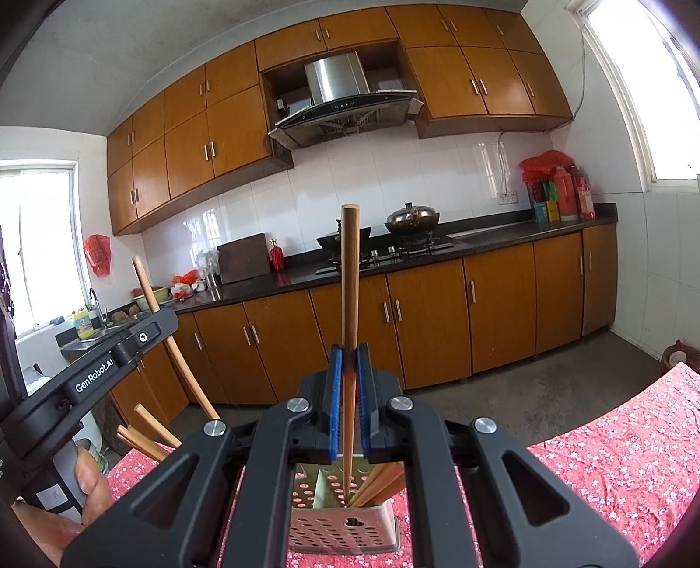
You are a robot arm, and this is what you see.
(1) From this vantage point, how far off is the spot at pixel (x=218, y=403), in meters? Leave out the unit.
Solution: 1.607
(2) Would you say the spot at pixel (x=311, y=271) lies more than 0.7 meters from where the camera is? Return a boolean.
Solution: True
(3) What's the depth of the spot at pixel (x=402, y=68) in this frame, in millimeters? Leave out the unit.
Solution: 1337
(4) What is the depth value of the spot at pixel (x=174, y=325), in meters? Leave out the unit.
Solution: 0.158
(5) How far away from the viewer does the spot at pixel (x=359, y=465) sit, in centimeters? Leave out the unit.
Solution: 20.9
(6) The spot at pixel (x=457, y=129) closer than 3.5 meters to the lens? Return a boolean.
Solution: True
